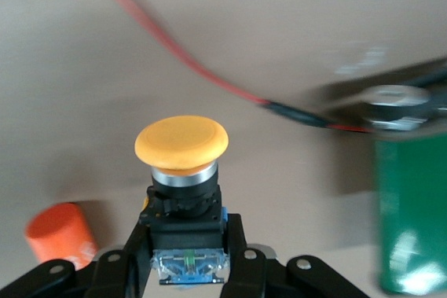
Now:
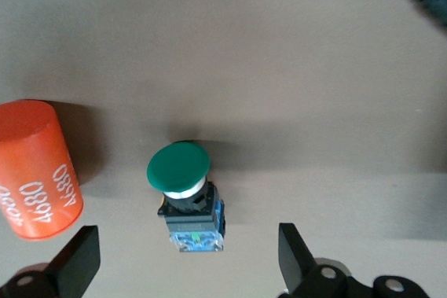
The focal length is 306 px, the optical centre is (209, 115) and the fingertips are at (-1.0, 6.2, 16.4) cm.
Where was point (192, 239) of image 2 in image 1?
[184, 263]
